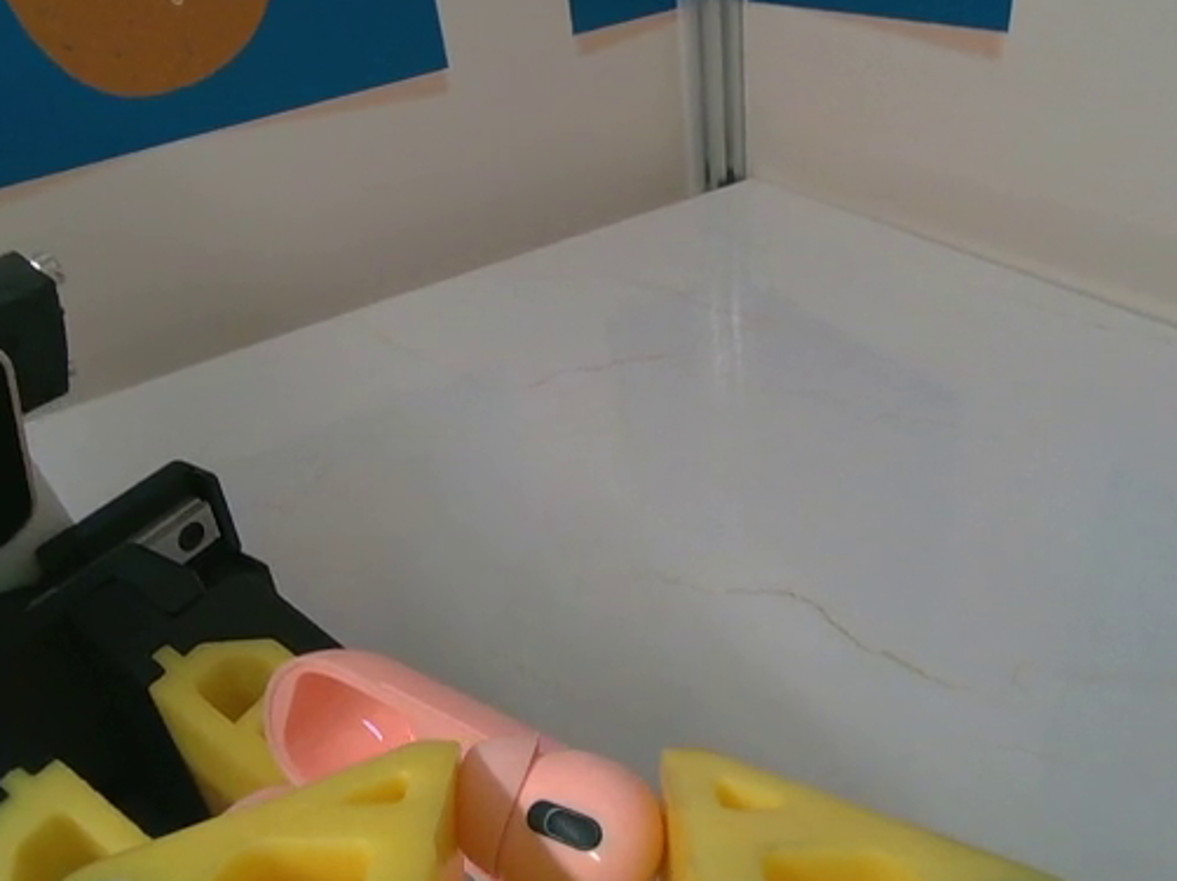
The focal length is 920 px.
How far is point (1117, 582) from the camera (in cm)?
35.2
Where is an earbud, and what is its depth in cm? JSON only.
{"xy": [563, 825], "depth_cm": 8.1}
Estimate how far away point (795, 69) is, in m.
0.716
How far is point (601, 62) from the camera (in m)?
0.740
